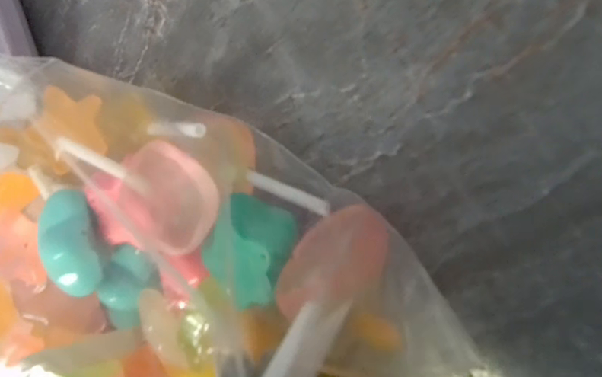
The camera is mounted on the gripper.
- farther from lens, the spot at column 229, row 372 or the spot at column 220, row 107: the spot at column 220, row 107
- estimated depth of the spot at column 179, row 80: 5 inches
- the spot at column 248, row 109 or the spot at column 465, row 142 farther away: the spot at column 248, row 109
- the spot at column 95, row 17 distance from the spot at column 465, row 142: 4 inches
